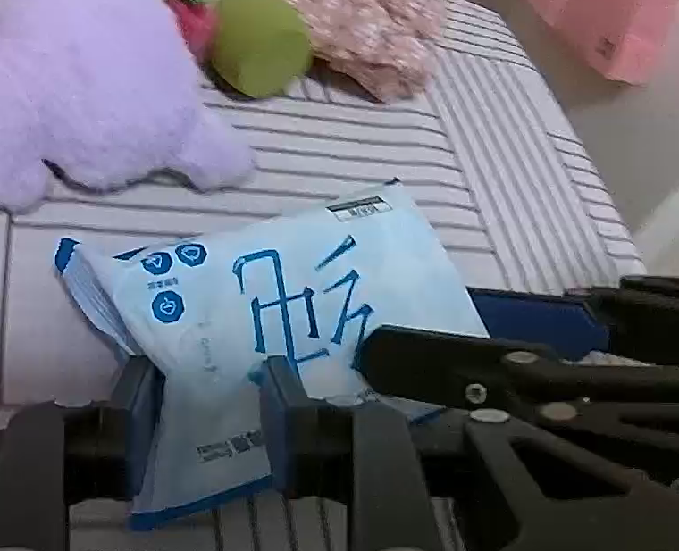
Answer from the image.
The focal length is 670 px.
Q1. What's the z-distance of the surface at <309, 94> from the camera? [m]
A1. approx. 0.28m

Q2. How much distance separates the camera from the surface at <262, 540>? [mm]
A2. approx. 167mm

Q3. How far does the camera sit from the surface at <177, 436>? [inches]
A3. approx. 6in

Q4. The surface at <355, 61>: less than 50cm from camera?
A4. yes

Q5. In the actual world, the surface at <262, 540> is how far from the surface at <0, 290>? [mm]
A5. approx. 102mm

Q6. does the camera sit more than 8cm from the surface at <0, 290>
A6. yes

